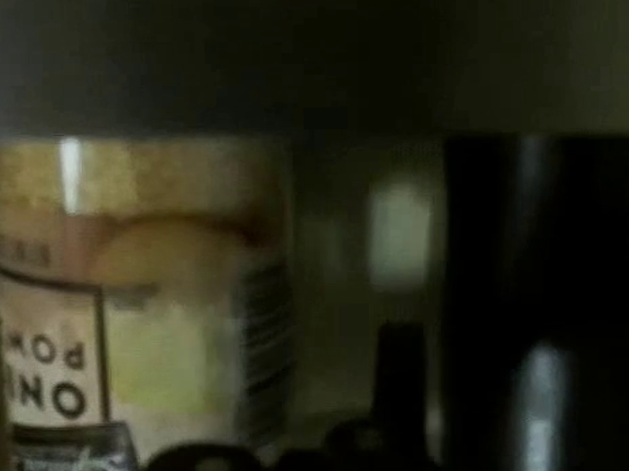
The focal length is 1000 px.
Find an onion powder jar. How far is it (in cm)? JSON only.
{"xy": [144, 324], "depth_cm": 13.2}
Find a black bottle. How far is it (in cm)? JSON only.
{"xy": [562, 324], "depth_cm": 14.7}
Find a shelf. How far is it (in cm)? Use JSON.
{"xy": [391, 0], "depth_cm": 9.4}
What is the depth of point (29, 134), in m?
0.090
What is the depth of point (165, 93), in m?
0.092
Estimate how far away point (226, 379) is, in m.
0.139
